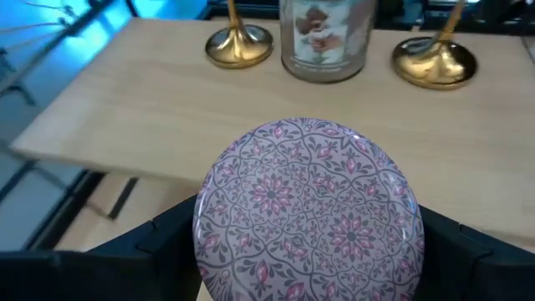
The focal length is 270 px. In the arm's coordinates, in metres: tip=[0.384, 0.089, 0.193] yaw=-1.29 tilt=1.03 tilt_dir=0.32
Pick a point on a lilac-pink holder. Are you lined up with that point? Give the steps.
Lilac-pink holder: pixel (308, 208)
Going straight down, the gripper lands at: (295, 200)
Offset right in the picture ≈ 0.002 m
Offset up in the picture ≈ -0.020 m
Picture right, in the arm's axes = (cos(yaw), sin(yaw)) = (cos(-1.29), sin(-1.29)) = (0.277, -0.961)
Picture up, in the arm's axes = (-sin(yaw), cos(yaw)) = (0.961, 0.277)
Move = offset right × picture right + offset up × picture up = 0.002 × (0.277, -0.961) + (-0.020) × (0.961, 0.277) = (-0.019, -0.007) m
Target = tip + move = (0.384, 0.089) + (-0.019, -0.007) = (0.365, 0.082) m
Distance to move = √((-0.019)² + (-0.007)²) = 0.02025 m
Lined up (within 0.02 m)? 0.02025 ≥ 0.02, so no
